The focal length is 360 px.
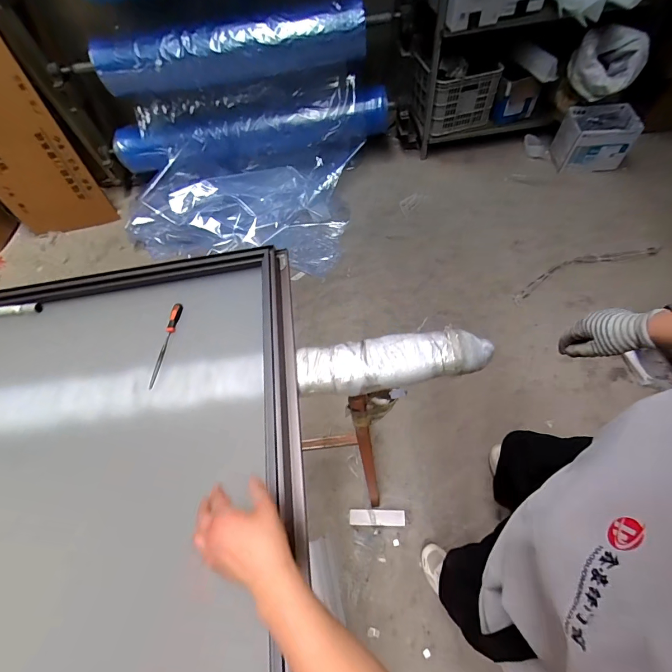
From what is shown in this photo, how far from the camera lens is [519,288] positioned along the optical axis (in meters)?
1.65

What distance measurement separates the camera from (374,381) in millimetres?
627

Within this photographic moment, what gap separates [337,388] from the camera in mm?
632

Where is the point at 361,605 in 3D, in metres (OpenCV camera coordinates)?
(0.084, 0.868, 1.180)

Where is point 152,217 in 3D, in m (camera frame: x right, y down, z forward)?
(-0.975, -0.634, 1.920)

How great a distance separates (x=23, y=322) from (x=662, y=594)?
98.3 centimetres

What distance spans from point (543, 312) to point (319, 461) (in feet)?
3.85

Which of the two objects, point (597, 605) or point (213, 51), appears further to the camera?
point (213, 51)

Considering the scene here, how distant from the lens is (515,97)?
1869 mm

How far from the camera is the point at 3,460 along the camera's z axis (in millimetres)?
686

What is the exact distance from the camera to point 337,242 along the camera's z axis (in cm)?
188.4

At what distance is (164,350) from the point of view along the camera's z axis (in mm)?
660

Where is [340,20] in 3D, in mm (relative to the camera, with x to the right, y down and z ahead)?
(19, -1334, 1484)

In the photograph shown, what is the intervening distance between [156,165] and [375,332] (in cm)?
149.4

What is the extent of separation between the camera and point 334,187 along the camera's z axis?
1.93 meters

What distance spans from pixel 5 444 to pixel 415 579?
1.20 metres

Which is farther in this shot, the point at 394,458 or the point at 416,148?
the point at 416,148

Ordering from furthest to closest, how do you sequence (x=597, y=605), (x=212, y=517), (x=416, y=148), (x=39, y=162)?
(x=416, y=148), (x=39, y=162), (x=212, y=517), (x=597, y=605)

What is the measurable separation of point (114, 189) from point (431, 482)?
2.44 meters

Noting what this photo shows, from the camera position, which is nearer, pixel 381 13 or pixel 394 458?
pixel 394 458

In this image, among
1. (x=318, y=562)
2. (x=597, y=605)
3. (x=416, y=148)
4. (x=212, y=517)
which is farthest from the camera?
(x=416, y=148)

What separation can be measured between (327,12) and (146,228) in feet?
4.45

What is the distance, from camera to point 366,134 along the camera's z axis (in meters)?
1.94
